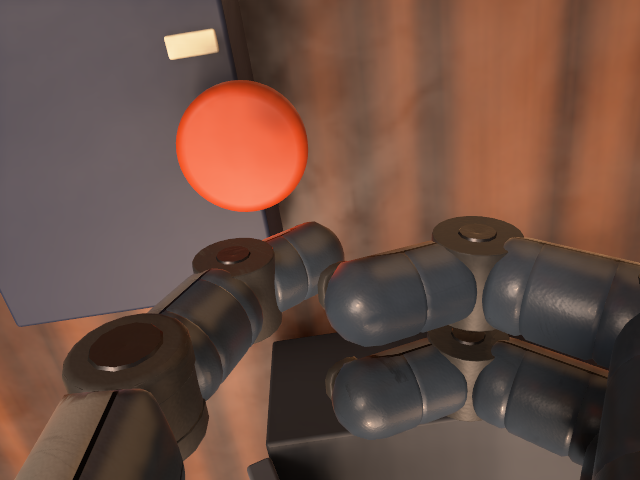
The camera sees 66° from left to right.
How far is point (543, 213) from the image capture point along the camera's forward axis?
27.3 centimetres

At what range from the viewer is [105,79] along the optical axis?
176 millimetres

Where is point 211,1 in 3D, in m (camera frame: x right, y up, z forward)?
(-0.037, 0.081, 0.167)

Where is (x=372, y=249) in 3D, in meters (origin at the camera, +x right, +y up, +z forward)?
(0.030, -0.005, 0.278)

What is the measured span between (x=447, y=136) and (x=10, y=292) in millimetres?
216

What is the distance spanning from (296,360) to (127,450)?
22.1 centimetres

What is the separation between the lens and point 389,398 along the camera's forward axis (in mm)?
90

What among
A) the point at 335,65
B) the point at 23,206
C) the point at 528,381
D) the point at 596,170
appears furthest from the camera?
the point at 596,170

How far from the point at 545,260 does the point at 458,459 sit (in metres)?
0.193

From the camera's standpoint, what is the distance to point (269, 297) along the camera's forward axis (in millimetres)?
109

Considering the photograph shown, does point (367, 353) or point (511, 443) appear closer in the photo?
point (511, 443)

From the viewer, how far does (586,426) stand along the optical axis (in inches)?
3.25

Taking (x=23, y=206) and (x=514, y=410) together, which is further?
(x=23, y=206)

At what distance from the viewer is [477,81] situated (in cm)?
24.1

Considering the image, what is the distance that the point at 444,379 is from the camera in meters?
0.094

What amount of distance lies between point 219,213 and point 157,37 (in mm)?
68

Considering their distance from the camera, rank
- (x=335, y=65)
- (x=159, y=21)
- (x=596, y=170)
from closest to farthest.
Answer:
(x=159, y=21), (x=335, y=65), (x=596, y=170)

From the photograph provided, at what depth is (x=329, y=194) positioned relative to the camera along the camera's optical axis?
0.262 meters

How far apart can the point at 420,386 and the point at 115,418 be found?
5.3 cm

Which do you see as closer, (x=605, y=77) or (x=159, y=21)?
(x=159, y=21)

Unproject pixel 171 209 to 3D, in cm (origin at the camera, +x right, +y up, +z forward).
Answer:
(-6.0, 1.2, 19.8)

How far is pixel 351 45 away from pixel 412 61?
3.0 cm

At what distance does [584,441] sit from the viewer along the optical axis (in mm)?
83
